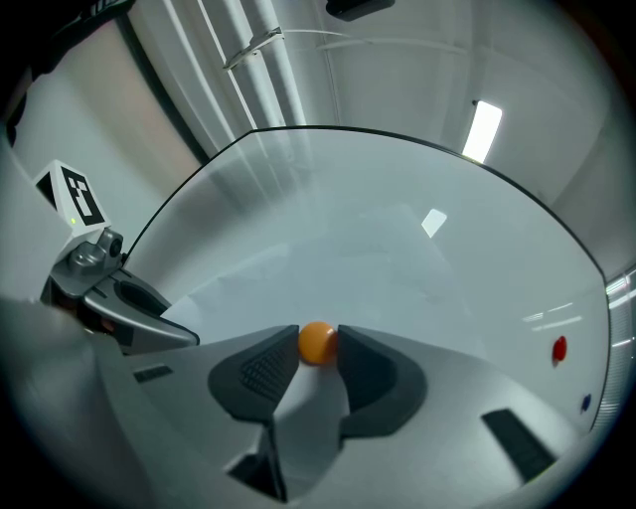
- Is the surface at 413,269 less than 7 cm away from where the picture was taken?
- Nope.
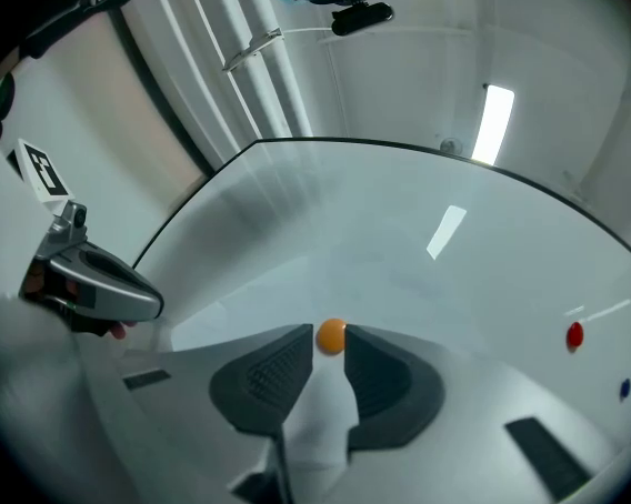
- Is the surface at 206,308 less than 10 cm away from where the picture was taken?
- Nope.
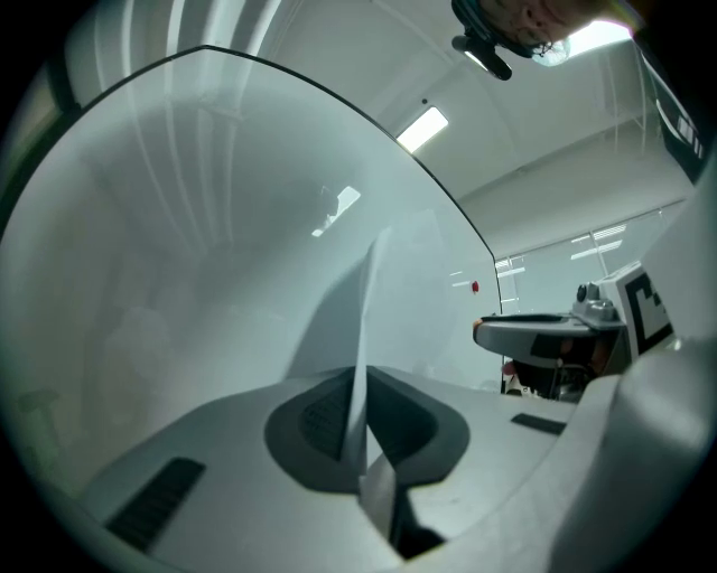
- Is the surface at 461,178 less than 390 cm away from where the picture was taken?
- Yep.
